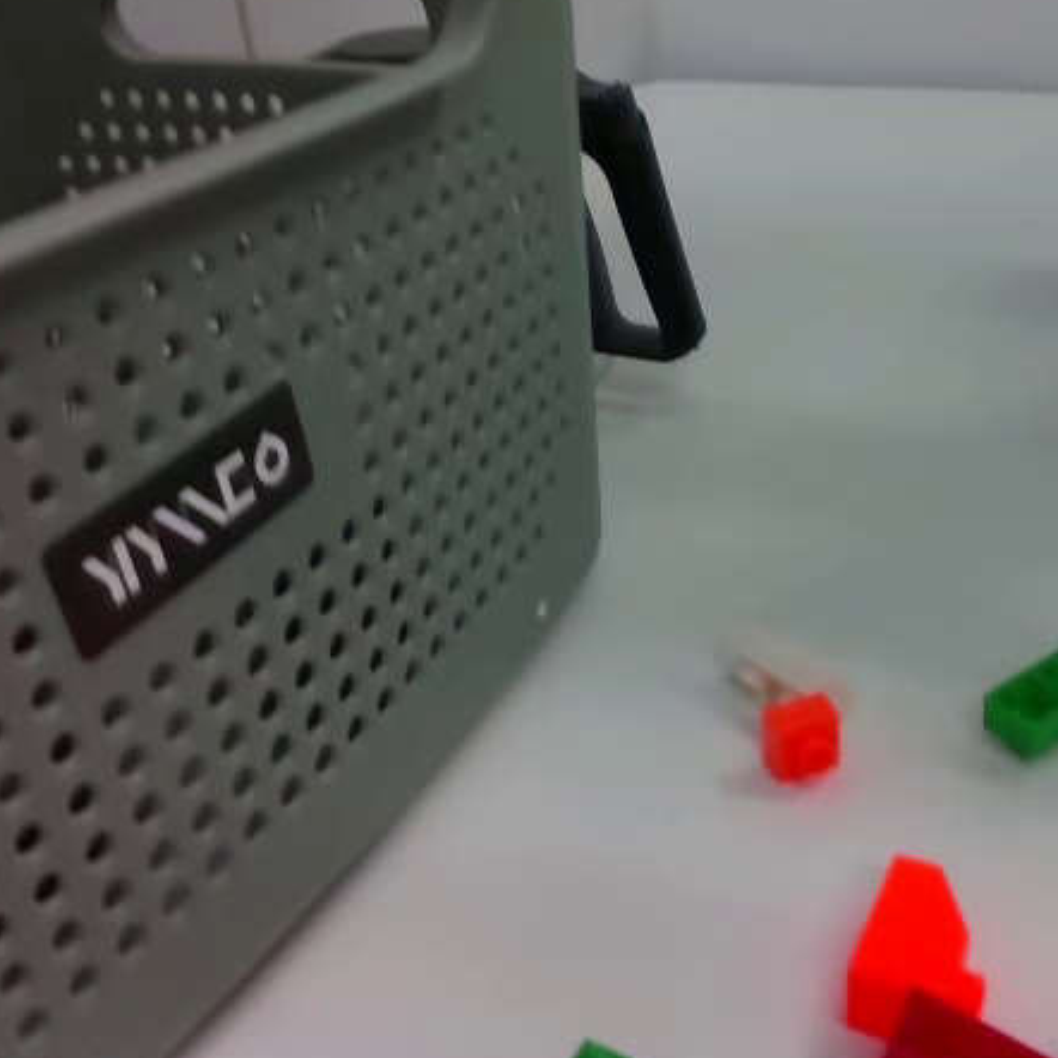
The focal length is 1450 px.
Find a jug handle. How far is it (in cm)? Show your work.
Pixel: (637, 223)
Edges: (633, 91), (650, 361)
Size in the image = √((650 − 633)² + (361 − 91)²) = 271 px
Physical size ≈ 8.9 cm
Distance from the camera = focal length × physical size ÷ size in the image = 1450 × 8.9 ÷ 271 = 47.6 cm
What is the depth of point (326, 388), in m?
0.268
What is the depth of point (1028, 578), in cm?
40.2
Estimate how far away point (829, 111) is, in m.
0.848
